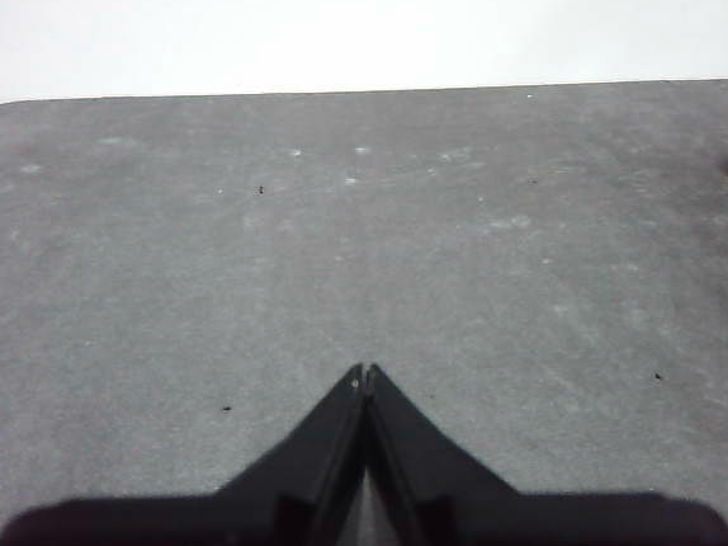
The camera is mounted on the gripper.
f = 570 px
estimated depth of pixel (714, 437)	26 cm
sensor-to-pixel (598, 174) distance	51 cm
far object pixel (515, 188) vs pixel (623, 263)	pixel (515, 188)
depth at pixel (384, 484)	10 cm
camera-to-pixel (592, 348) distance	32 cm
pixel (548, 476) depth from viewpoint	25 cm
